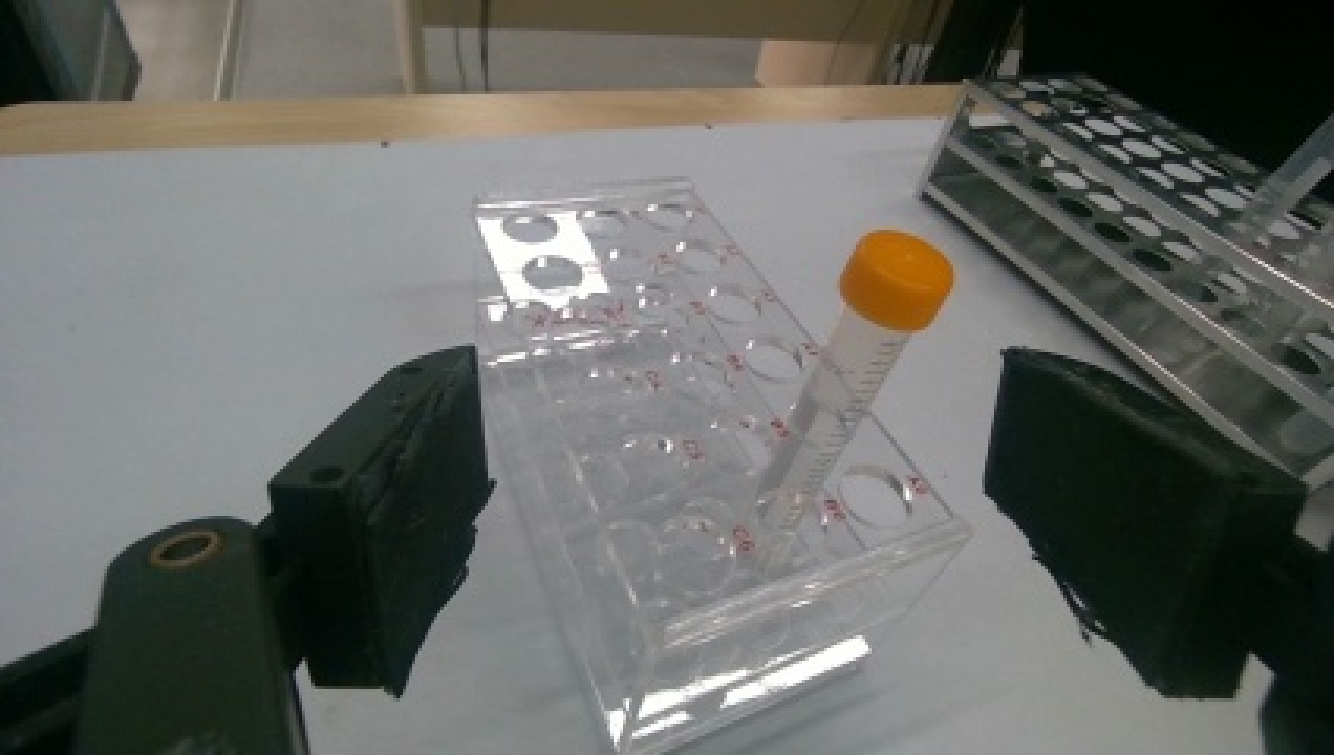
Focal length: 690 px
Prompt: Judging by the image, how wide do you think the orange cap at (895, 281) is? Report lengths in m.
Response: Something like 0.020 metres.

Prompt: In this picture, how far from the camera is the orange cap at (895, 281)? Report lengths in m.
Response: About 0.132 metres.

